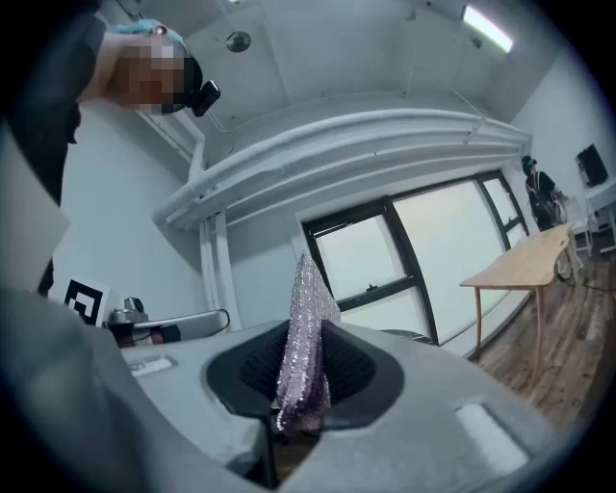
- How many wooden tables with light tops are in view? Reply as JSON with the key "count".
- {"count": 1}
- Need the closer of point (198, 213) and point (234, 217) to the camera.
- Point (198, 213).
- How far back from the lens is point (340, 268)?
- ~142.9 centimetres.
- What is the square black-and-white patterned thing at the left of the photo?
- A printed fiducial marker
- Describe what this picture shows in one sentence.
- A fisheye view from a gripper holding a sparkly piece of fabric in a white room with large windows, pipes overhead, a wooden table and people nearby.
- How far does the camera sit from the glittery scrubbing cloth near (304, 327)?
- ~8.7 centimetres.
